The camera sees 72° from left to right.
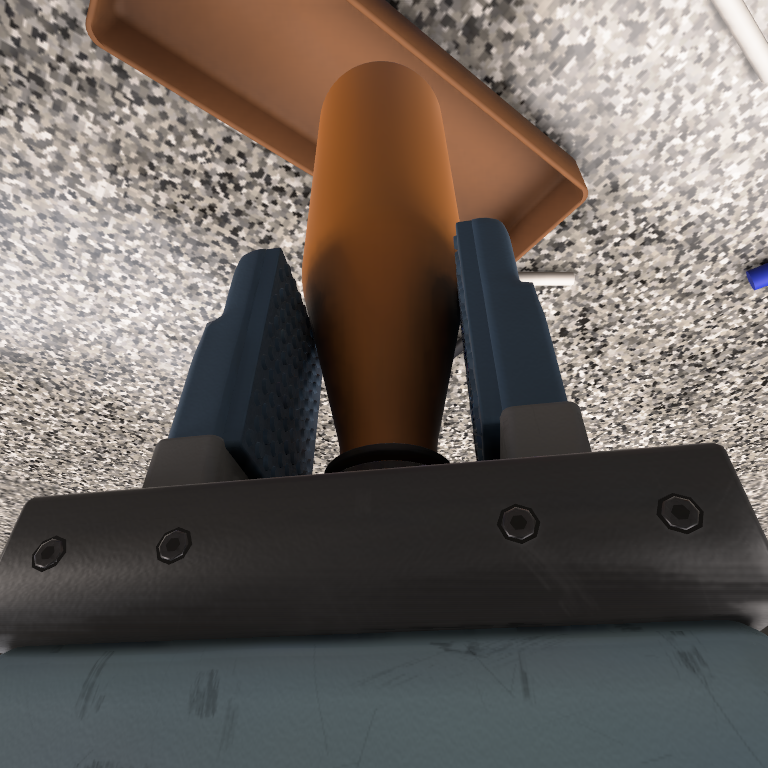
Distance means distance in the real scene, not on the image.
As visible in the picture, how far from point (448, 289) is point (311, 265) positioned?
0.034 meters

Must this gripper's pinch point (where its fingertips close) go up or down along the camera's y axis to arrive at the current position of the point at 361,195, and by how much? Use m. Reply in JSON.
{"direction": "up", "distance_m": 0.025}

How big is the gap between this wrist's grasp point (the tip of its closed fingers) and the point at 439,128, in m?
0.072

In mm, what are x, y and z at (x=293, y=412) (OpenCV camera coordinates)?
(-19, 6, 112)

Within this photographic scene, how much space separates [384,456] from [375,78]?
0.130 metres

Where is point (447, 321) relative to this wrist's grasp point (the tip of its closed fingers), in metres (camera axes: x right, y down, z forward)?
(0.015, 0.007, -0.010)

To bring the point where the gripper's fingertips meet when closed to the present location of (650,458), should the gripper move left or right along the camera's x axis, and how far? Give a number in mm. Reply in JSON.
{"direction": "right", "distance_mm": 33}

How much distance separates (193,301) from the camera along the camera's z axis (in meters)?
0.421

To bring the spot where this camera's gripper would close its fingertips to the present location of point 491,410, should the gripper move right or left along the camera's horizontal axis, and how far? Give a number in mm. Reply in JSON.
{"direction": "right", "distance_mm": 17}

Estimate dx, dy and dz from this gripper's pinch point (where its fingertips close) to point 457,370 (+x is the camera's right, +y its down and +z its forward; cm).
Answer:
(6.9, 0.9, 36.0)

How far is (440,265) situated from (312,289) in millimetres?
31

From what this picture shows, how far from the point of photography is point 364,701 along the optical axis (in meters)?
0.053

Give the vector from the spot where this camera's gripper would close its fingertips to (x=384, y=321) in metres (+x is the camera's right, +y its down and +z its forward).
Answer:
(0.001, 0.008, -0.019)

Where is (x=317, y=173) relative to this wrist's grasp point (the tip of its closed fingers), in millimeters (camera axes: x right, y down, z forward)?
(-19, -40, 23)

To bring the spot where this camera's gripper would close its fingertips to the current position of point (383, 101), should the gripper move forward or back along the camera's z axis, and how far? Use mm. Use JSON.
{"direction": "forward", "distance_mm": 28}

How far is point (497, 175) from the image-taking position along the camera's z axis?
0.333 m

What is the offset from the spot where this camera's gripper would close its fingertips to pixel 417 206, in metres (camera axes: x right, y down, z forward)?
(0.009, -0.022, -0.002)

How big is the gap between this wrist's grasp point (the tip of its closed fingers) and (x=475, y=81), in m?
0.210

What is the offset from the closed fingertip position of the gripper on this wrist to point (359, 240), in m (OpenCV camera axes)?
(-0.005, -0.012, -0.009)

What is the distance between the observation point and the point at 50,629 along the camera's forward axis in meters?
0.064
